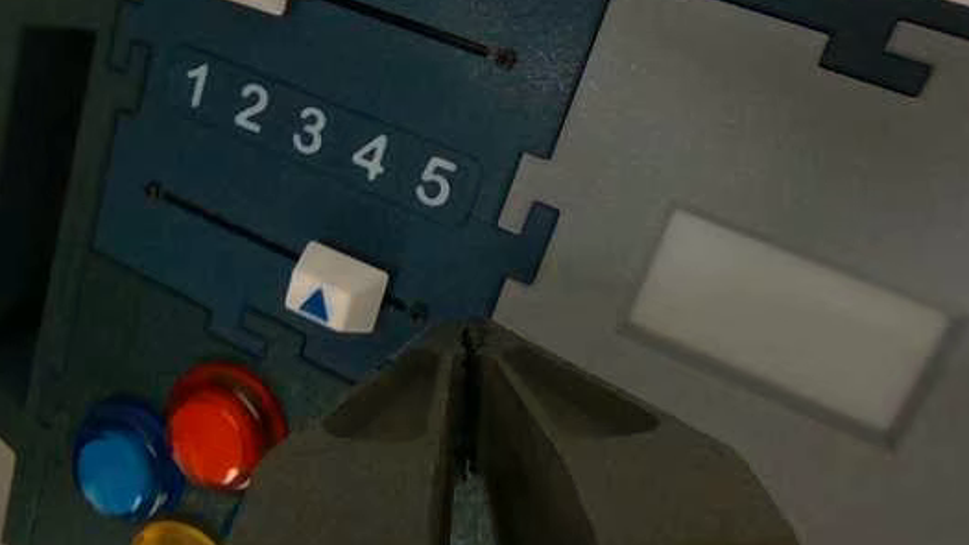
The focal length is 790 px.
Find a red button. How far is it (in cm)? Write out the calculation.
Position in the image: (226, 412)
Opposite edges: (182, 471), (255, 377)
Apparent size = √((255 − 182)² + (471 − 377)²) = 119 px
Physical size ≈ 2.8 cm
Distance = focal length × physical size / apparent size = 790 × 2.8 / 119 = 18.6 cm
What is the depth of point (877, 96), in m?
0.13
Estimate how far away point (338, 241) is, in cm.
16.9
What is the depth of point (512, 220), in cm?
15.5
